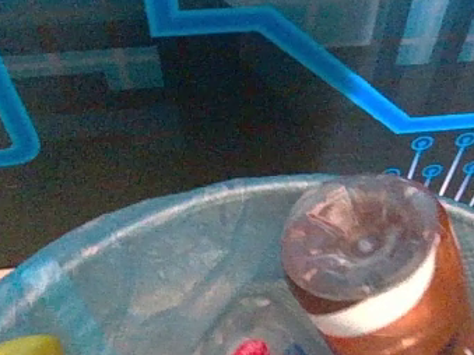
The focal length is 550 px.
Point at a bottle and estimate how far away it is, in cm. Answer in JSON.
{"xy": [369, 245], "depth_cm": 18.0}
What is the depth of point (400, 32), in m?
0.335
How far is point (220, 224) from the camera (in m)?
0.211
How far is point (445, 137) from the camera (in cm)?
42.7
